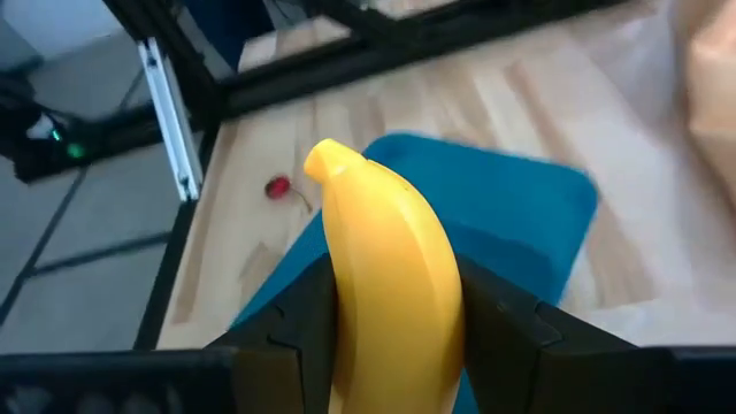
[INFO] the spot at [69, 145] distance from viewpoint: 461 mm
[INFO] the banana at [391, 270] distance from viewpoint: 84 mm
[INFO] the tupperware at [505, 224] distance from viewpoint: 214 mm
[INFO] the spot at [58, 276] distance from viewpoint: 1632 mm
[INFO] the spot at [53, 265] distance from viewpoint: 1695 mm
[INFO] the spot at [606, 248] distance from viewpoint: 215 mm
